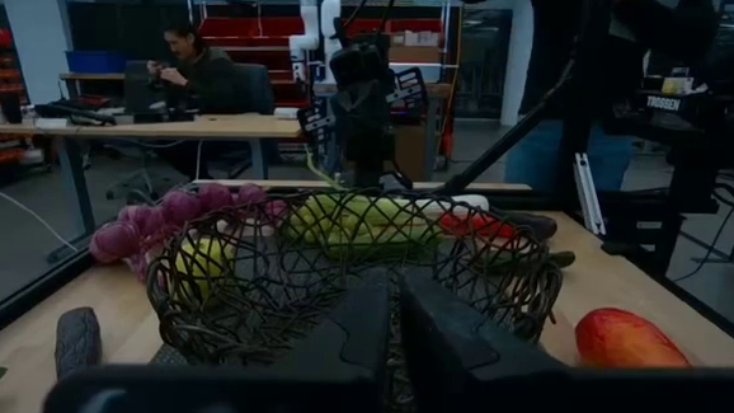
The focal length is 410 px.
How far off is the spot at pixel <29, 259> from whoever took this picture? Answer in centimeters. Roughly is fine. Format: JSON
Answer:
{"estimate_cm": 240}
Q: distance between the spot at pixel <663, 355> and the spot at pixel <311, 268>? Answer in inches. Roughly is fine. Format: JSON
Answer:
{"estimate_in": 14}
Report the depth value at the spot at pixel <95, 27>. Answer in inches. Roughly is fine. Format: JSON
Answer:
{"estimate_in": 168}
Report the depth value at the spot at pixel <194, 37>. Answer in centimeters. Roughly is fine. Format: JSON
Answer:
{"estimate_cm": 273}
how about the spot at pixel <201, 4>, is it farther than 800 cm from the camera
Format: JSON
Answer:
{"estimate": false}
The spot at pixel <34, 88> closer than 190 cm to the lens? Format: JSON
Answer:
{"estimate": false}
